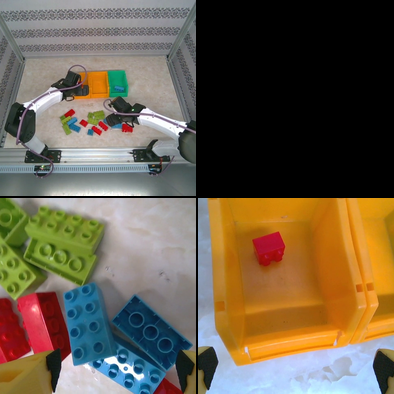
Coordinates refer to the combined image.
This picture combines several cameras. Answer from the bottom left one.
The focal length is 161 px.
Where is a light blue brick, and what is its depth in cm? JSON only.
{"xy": [88, 322], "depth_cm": 12.9}
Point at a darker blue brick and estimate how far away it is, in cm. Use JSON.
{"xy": [151, 333], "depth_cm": 13.9}
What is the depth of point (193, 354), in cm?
8.2
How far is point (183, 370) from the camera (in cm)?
8.5
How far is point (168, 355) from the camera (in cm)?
13.9
